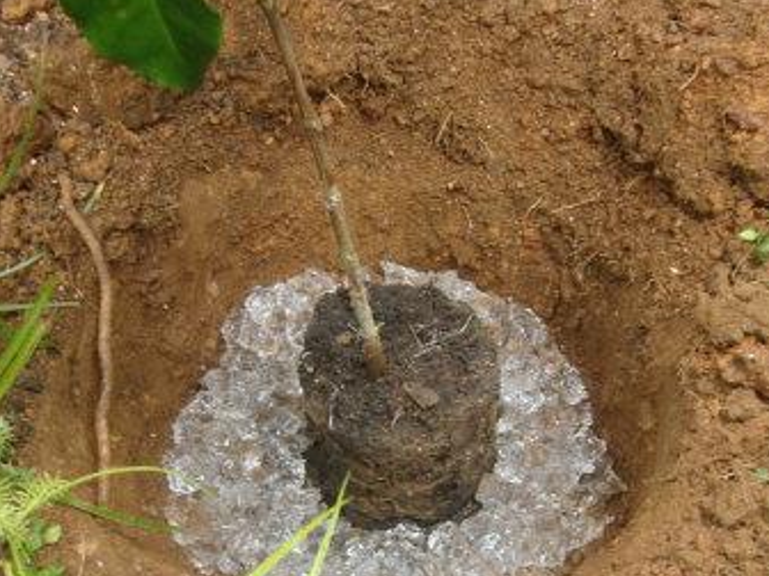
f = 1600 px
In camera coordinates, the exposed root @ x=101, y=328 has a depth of 37.1 inches.
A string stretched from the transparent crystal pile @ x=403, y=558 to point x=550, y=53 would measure 12.5 inches.
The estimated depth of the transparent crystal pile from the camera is 38.2 inches.
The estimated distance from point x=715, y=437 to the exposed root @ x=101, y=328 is 14.1 inches.
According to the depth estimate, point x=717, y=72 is 35.9 inches from the camera.
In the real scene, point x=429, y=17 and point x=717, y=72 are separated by 7.0 inches, point to point.
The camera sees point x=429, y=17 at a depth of 38.4 inches.
